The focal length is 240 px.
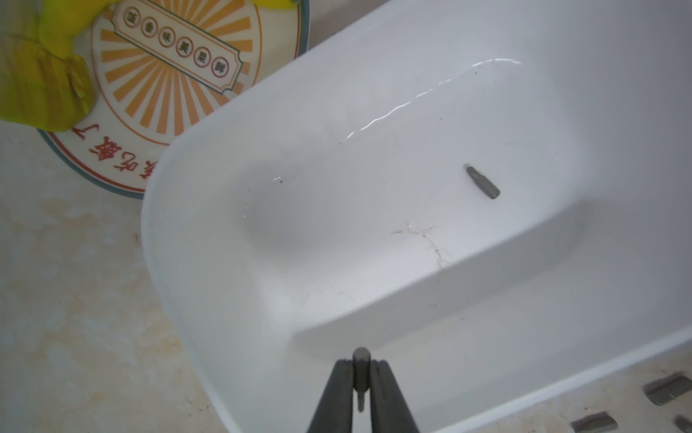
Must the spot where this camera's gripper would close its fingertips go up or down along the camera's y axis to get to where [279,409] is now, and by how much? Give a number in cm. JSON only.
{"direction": "down", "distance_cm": 4.4}

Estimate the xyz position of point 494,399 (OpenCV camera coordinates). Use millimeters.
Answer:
(63, 72, 107)

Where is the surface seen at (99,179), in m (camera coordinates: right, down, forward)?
(-0.162, -0.028, 0.155)

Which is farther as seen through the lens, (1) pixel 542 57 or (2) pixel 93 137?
(2) pixel 93 137

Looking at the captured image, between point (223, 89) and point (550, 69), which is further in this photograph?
point (223, 89)

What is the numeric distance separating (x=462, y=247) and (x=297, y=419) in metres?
0.136

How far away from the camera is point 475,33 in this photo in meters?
0.123

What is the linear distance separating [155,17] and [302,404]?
0.823 feet

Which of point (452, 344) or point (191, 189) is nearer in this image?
point (191, 189)

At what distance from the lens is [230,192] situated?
148mm

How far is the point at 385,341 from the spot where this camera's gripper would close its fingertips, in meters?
0.077

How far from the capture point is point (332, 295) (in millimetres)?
167

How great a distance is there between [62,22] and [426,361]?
0.952 ft

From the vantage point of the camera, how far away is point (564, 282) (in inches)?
5.67

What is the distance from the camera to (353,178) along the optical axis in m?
0.159

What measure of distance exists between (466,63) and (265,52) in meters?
0.126

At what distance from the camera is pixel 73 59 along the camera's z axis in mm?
155

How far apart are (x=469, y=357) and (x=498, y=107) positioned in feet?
0.457

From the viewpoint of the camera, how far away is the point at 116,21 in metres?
0.163

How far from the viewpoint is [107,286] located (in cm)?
18.6

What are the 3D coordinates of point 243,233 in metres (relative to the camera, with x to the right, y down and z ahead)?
(-0.075, 0.006, 0.168)

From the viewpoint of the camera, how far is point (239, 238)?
169mm

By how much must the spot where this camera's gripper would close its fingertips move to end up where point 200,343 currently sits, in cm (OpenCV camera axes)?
(-7.3, 0.2, 2.1)

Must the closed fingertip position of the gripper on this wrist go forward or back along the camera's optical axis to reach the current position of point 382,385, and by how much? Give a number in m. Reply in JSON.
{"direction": "back", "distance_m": 0.020}

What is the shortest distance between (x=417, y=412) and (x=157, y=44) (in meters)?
0.262
